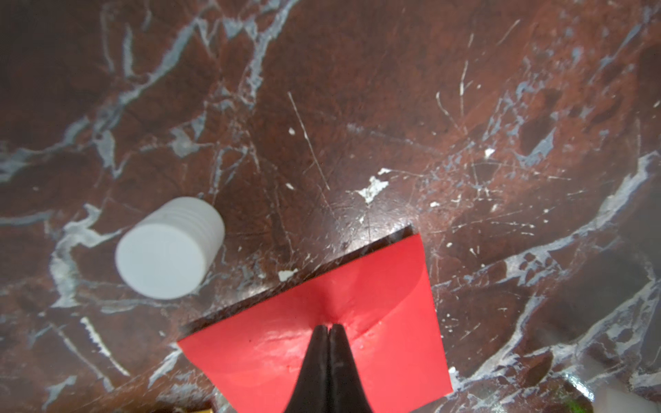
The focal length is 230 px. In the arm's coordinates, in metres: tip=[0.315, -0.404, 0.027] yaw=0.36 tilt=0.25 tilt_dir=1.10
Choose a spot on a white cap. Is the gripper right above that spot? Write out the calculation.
White cap: at (166, 251)
Where the gripper would land: (325, 318)
Error right in the image ≈ -0.048 m
Error up in the image ≈ 0.046 m
Image right, in the arm's axes = (cos(yaw), sin(yaw)) = (cos(0.36), sin(0.36)) = (0.936, 0.352)
Image up, in the arm's axes = (-sin(yaw), cos(yaw)) = (-0.352, 0.936)
Move = error right × image right + error up × image up = -0.048 × (0.936, 0.352) + 0.046 × (-0.352, 0.936) = (-0.061, 0.026) m
New position = tip + move = (0.315, -0.404) + (-0.061, 0.026) = (0.254, -0.378) m
Length of the move = √((-0.061)² + 0.026²) = 0.066 m
Lined up (within 0.02 m)? 0.066 ≥ 0.02, so no
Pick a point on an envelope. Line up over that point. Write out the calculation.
Envelope: at (373, 296)
Where the gripper would land: (325, 318)
Error right in the image ≈ 0.022 m
Error up in the image ≈ 0.008 m
Image right, in the arm's axes = (cos(yaw), sin(yaw)) = (cos(0.36), sin(0.36)) = (0.936, 0.352)
Image up, in the arm's axes = (-sin(yaw), cos(yaw)) = (-0.352, 0.936)
Move = error right × image right + error up × image up = 0.022 × (0.936, 0.352) + 0.008 × (-0.352, 0.936) = (0.018, 0.015) m
New position = tip + move = (0.315, -0.404) + (0.018, 0.015) = (0.333, -0.389) m
Length of the move = √(0.018² + 0.015²) = 0.023 m
Lined up already (within 0.02 m)? 0.023 ≥ 0.02, so no
